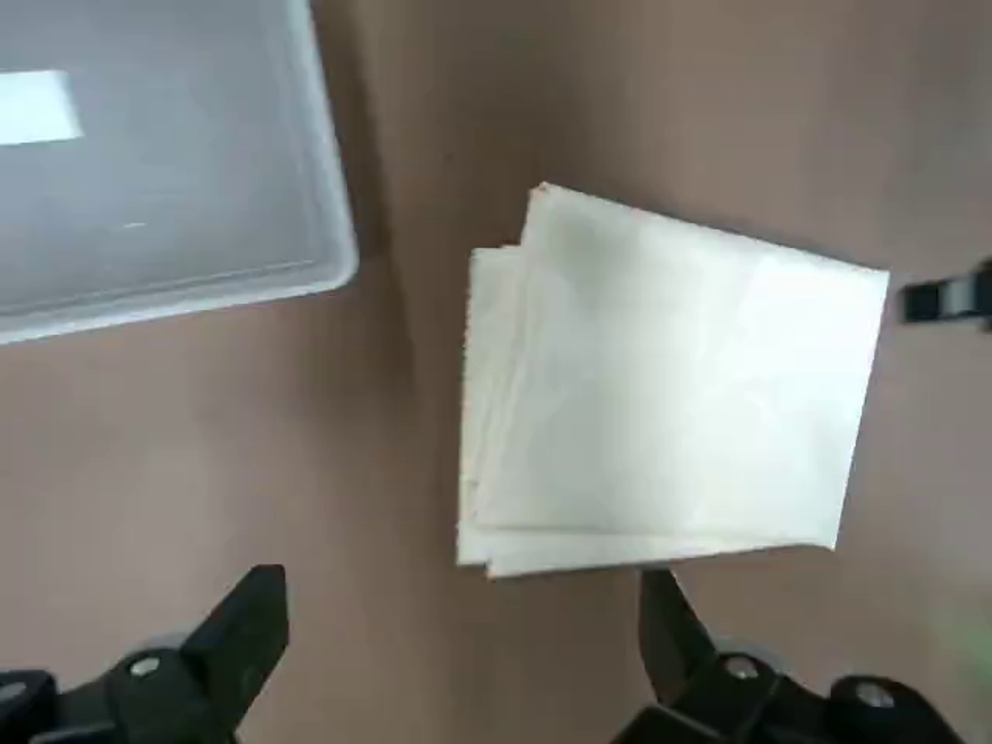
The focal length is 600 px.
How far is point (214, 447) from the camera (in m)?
0.39
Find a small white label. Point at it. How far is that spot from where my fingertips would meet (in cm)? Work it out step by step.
Where the fingertips would meet: at (466, 575), depth ≈ 15.6 cm
Small white label: at (36, 104), depth ≈ 33.7 cm
Forward = object depth - fingertip depth = 33.7 - 15.6 = 18.1 cm
Right of the fingertips ≈ -25.2 cm
Down from the fingertips ≈ -20.6 cm
Distance = √(forward² + right² + down²) = √(18.1² + (-25.2)² + (-20.6)²) = 37.2 cm
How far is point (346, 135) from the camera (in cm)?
38.1
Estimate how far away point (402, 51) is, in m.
0.38
